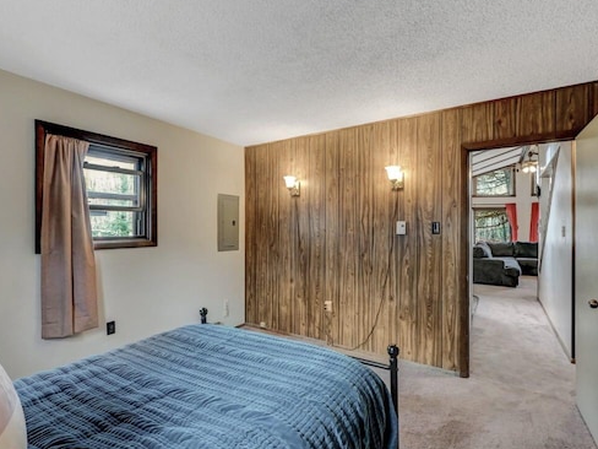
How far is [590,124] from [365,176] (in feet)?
5.94

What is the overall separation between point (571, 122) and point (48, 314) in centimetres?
434

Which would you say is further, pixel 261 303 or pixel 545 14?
pixel 261 303

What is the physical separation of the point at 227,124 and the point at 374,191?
67.7 inches

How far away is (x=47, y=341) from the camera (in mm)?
2555

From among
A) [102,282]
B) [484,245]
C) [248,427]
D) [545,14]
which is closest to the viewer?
[248,427]

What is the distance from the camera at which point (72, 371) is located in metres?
1.57

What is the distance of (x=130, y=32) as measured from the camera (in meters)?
1.91

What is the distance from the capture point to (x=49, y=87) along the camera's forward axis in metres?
2.57

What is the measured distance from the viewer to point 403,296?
3435 millimetres

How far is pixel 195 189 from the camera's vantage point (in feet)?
12.6

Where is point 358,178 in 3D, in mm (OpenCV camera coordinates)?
(639, -499, 3708)

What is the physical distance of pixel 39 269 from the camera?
2.52m

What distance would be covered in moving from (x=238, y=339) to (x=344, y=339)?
206 centimetres

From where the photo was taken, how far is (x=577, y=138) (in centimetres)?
264

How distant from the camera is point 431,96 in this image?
2913 mm

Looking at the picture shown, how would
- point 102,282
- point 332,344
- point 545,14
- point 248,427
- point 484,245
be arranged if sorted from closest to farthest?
1. point 248,427
2. point 545,14
3. point 102,282
4. point 332,344
5. point 484,245

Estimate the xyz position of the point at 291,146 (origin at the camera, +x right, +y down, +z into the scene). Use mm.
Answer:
(-104, -959, 4179)

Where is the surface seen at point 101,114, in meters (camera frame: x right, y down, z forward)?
(-1.75, -0.97, 2.93)

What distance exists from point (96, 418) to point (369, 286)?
283 cm

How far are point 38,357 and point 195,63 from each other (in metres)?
2.46

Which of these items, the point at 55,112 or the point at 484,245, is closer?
the point at 55,112

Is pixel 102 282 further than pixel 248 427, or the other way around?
pixel 102 282
